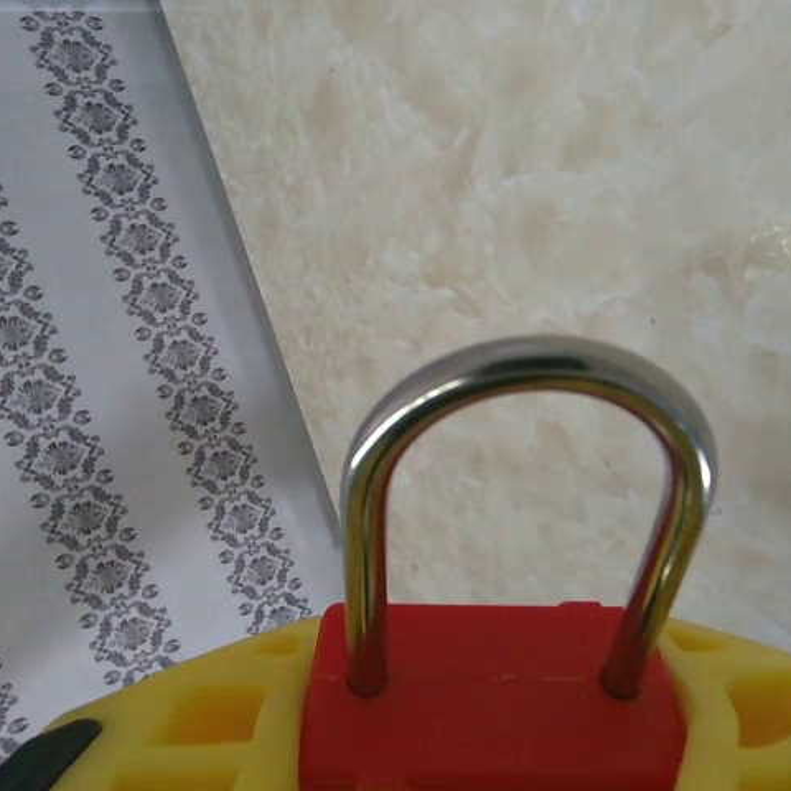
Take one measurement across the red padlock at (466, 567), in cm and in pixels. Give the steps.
Actual size ≈ 3.3 cm
Edge pixels: (346, 554), (674, 591)
Size in pixels = √((674 - 346)² + (591 - 554)²) = 330 px
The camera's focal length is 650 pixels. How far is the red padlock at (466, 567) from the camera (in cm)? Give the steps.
Depth = focal length · actual size / size in pixels = 650 · 3.3 / 330 = 6.5 cm
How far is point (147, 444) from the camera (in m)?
0.63
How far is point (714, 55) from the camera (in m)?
0.21
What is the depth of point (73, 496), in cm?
59.3
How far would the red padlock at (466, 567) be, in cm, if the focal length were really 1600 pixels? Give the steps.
Depth = focal length · actual size / size in pixels = 1600 · 3.3 / 330 = 16.0 cm
